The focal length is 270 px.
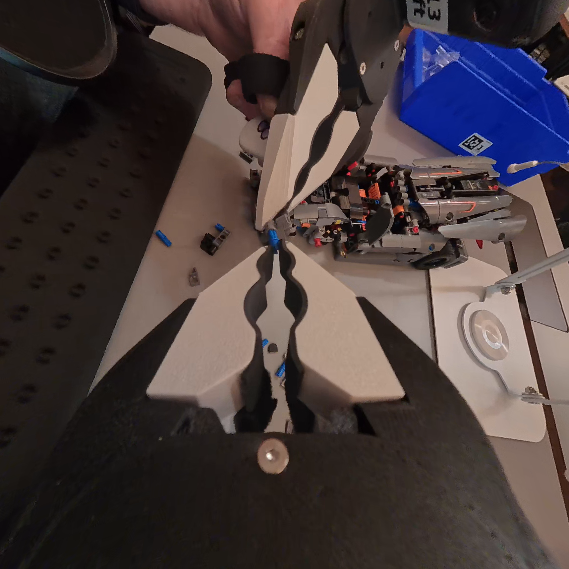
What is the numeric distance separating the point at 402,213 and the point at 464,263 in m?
0.167

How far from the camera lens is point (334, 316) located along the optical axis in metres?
0.088

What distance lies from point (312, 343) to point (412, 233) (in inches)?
10.08

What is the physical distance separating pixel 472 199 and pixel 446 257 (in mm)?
67

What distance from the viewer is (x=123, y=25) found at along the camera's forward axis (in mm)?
263

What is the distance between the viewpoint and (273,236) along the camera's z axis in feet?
0.533

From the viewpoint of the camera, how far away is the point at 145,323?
20.9 centimetres

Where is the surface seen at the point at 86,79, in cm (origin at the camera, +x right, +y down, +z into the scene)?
(-13.6, -14.2, 17.2)

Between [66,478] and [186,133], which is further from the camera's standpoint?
[186,133]

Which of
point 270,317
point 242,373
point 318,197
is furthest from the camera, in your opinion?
point 318,197

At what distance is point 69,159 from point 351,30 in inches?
8.61

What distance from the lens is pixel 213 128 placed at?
290 millimetres

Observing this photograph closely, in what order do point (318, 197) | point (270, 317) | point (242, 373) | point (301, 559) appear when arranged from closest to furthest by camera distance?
point (301, 559), point (242, 373), point (270, 317), point (318, 197)

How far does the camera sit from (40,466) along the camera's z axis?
6.00 inches

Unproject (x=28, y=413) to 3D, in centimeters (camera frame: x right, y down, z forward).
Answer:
(-14.9, 7.4, 15.4)

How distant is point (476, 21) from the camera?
5.26 inches

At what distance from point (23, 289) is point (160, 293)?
0.084 meters

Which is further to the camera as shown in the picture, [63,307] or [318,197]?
[318,197]

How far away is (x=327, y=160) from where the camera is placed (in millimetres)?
173

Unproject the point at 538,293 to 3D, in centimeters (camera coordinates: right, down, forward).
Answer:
(40.3, 1.2, 44.1)

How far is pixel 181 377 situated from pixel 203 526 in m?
0.032

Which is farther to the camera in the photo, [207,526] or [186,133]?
[186,133]

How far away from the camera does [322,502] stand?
4.6 cm
